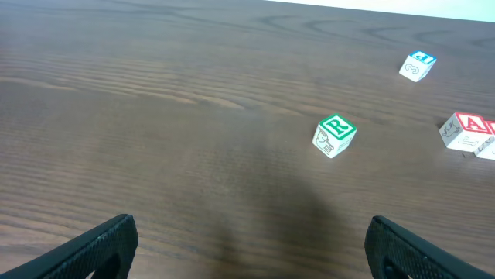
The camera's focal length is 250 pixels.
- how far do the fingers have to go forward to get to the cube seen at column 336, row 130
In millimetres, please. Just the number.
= 165
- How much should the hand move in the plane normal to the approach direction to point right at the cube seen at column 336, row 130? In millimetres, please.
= 89 to the right and 33 down
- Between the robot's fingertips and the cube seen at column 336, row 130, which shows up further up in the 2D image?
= the cube seen at column 336, row 130
